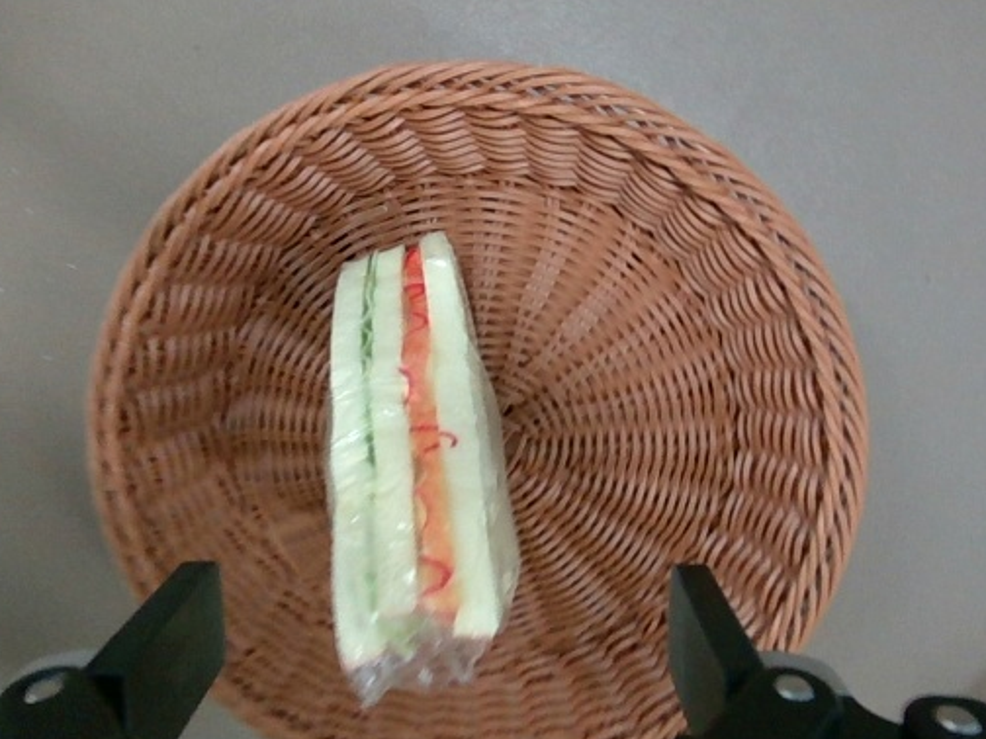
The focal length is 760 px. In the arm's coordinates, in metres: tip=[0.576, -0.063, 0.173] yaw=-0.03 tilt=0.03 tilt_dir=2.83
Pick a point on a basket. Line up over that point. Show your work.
Basket: pixel (699, 345)
Spot straight below the gripper: (476, 456)
Error right in the picture ≈ 0.088 m
Error up in the picture ≈ 0.021 m
Picture right, in the arm's axes = (cos(yaw), sin(yaw)) = (cos(-0.03), sin(-0.03)) = (1.000, -0.030)
Picture up, in the arm's axes = (-sin(yaw), cos(yaw)) = (0.030, 1.000)
Move = error right × picture right + error up × picture up = 0.088 × (1.000, -0.030) + 0.021 × (0.030, 1.000) = (0.089, 0.018) m
Goal = tip + move = (0.576, -0.063) + (0.089, 0.018) = (0.665, -0.045) m
Distance to move = √(0.089² + 0.018²) = 0.091 m
Lined up before the move (within 0.02 m)? 0.091 ≥ 0.02, so no
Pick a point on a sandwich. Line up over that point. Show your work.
Sandwich: pixel (415, 462)
Spot straight below the gripper: (476, 456)
Error right in the picture ≈ -0.019 m
Error up in the picture ≈ -0.002 m
Picture right, in the arm's axes = (cos(yaw), sin(yaw)) = (cos(-0.03), sin(-0.03)) = (1.000, -0.030)
Picture up, in the arm's axes = (-sin(yaw), cos(yaw)) = (0.030, 1.000)
Move = error right × picture right + error up × picture up = -0.019 × (1.000, -0.030) + (-0.002) × (0.030, 1.000) = (-0.019, -0.001) m
Goal = tip + move = (0.576, -0.063) + (-0.019, -0.001) = (0.557, -0.064) m
Distance to move = √((-0.019)² + (-0.001)²) = 0.019 m
Lined up before the move (within 0.02 m)? 0.019 < 0.02, so yes
